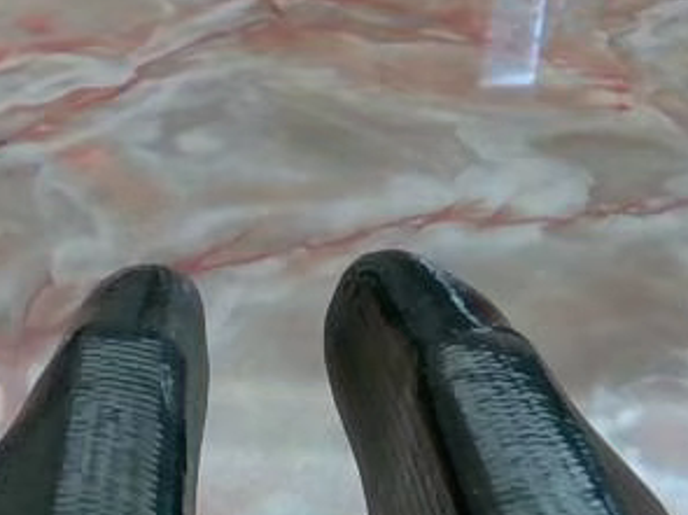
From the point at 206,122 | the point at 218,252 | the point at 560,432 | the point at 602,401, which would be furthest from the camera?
the point at 206,122

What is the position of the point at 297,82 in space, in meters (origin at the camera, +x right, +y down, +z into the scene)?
(-0.025, -0.092, 0.502)

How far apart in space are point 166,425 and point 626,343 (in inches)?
10.58

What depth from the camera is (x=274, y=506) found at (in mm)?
255

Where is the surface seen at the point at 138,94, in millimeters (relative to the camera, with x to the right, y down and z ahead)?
(-108, -86, 490)

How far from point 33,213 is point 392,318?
329 millimetres

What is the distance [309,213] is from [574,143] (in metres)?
0.133

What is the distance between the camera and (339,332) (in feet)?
0.333

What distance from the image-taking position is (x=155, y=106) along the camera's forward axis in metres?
0.478

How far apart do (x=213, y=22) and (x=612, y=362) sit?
1.216 feet

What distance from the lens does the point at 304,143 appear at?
1.445 ft

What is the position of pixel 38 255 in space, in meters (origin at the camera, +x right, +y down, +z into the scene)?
(-0.118, -0.001, 0.356)

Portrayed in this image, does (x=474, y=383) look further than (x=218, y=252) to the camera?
No

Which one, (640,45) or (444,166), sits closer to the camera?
(444,166)

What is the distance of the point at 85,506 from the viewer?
0.197ft

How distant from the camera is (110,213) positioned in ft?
1.261

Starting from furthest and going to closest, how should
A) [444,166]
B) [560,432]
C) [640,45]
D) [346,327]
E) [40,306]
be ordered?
[640,45] > [444,166] > [40,306] > [346,327] > [560,432]

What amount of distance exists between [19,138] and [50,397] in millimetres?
406

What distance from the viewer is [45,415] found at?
0.222 feet

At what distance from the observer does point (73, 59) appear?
53.5cm

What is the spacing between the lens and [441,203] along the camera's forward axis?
1.287ft

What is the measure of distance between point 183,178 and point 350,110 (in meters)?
0.102

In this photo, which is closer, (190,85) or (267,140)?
(267,140)
